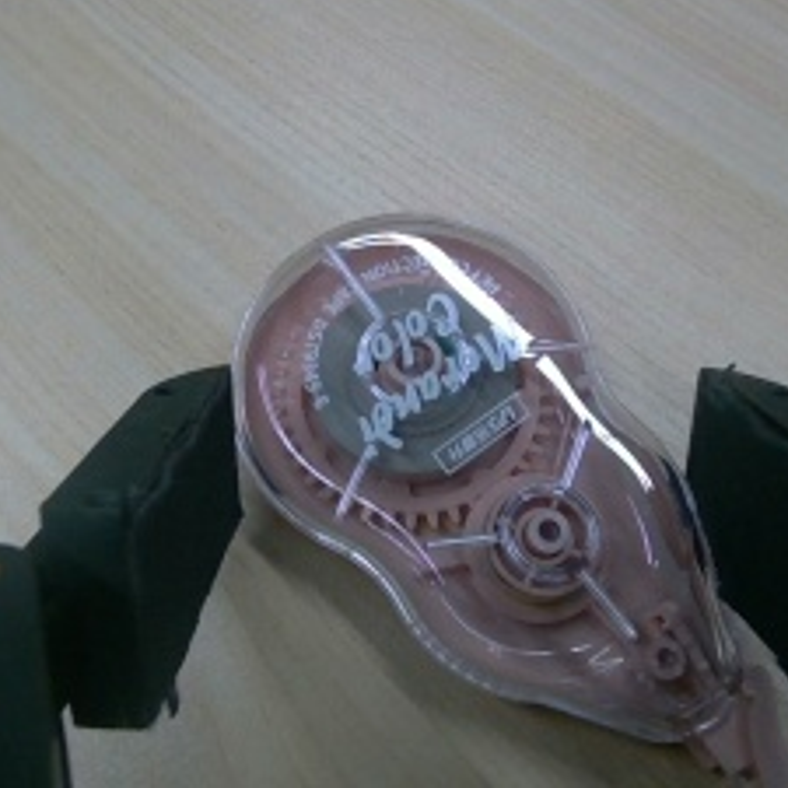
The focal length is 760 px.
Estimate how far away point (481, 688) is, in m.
0.103
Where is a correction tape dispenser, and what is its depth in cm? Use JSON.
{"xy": [443, 446], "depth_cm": 10.2}
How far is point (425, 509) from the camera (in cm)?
10.2
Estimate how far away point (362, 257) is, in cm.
9.7
